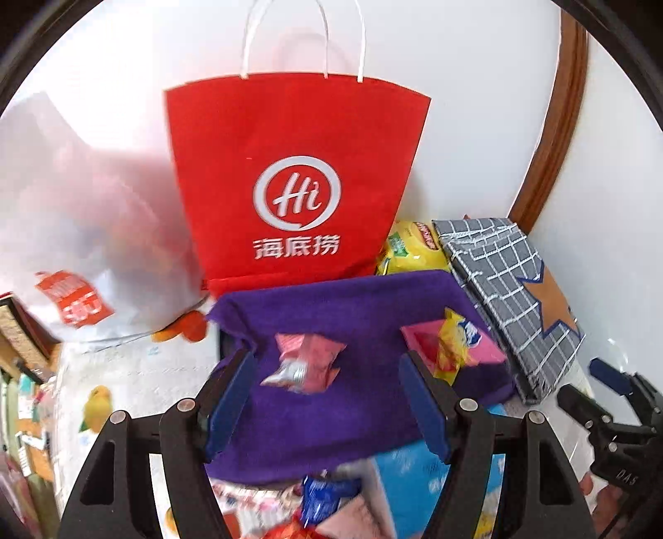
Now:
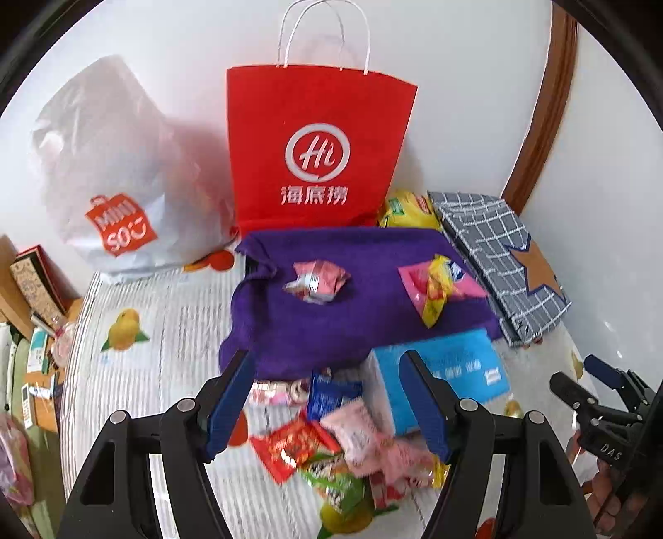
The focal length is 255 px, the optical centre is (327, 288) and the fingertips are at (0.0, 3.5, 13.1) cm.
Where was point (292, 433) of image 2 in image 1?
[287, 536]
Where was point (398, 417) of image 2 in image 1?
[401, 526]
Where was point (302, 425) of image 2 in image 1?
[297, 529]
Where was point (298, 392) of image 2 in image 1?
[290, 498]
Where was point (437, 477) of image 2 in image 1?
out of view
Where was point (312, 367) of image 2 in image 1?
[305, 472]
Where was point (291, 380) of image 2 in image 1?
[281, 488]
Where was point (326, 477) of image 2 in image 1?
out of view
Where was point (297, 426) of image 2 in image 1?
[292, 529]
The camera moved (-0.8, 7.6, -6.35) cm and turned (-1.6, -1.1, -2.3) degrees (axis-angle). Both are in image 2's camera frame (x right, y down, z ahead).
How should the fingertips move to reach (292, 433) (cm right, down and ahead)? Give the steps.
Match in image 1: (287, 536)
Lens distortion: too large to triangulate
Estimated depth ≈ 20.8 cm
Right of the camera ≈ -3.3 cm
Down from the camera ≈ 13.5 cm
Offset = (right, down, depth) - fingertips = (-3.3, 13.5, 20.8) - (0.0, 3.5, 13.1) = (-3.3, 10.0, 7.7) cm
Between the fingers? no
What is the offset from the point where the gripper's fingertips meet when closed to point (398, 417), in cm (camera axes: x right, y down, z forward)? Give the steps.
Match in image 1: (401, 526)
Lens distortion: too large to triangulate
Estimated depth ≈ 19.6 cm
Right of the camera ≈ 6.2 cm
Down from the camera ≈ 11.3 cm
Offset = (right, down, depth) - fingertips = (6.2, 11.3, 19.6) - (0.0, 3.5, 13.1) = (6.2, 7.8, 6.5) cm
Between the fingers? no
